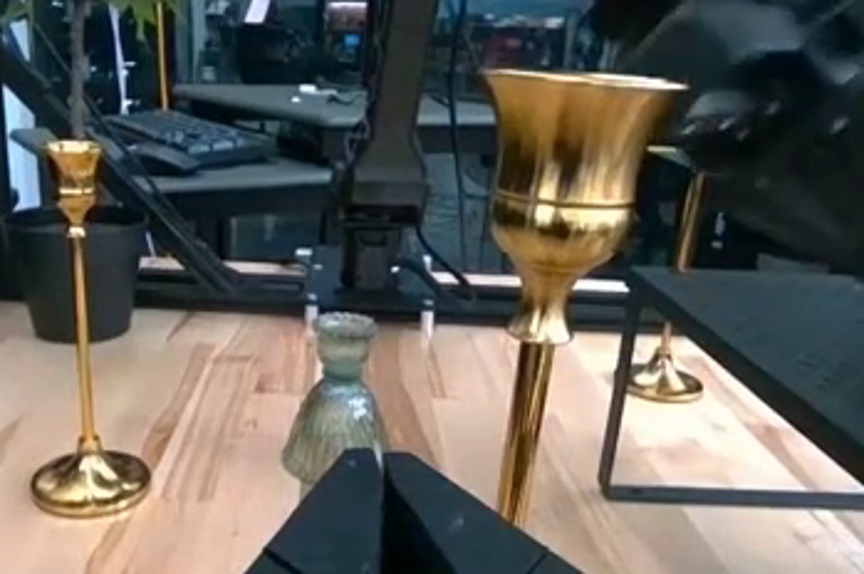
- the tall brass candlestick at pixel (92,481) separation from fingertips: 0.37 m
